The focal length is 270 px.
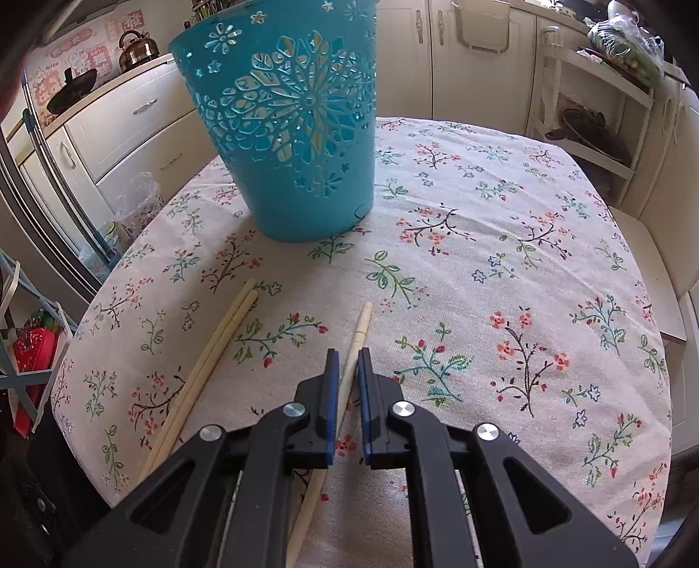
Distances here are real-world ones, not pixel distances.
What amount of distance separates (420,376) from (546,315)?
3.40 inches

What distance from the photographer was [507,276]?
0.15m

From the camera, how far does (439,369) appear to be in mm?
122

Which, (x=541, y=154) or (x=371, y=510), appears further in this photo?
(x=541, y=154)

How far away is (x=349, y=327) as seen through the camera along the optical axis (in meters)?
0.14

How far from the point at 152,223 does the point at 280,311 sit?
225 mm

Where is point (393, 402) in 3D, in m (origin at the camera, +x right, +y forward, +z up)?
(0.014, 0.084, -0.036)

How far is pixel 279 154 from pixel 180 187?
53.12 inches

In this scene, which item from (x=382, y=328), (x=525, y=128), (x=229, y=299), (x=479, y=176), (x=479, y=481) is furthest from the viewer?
(x=525, y=128)

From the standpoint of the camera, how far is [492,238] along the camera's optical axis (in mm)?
169

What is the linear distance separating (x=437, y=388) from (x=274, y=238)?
150 millimetres

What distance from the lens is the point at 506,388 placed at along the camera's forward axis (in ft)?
0.36

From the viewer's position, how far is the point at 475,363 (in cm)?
12.0

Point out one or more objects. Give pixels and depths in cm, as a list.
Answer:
- floral cloth [502,218]: 18.0 cm
- holder [297,130]: 11.7 cm
- pale chopstick [360,326]: 14.2 cm

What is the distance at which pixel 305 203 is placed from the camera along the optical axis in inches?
6.26

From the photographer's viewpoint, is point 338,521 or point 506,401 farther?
point 506,401

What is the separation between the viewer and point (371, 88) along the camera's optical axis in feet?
0.40

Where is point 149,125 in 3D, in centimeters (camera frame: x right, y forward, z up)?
(-90.8, 77.1, 75.8)
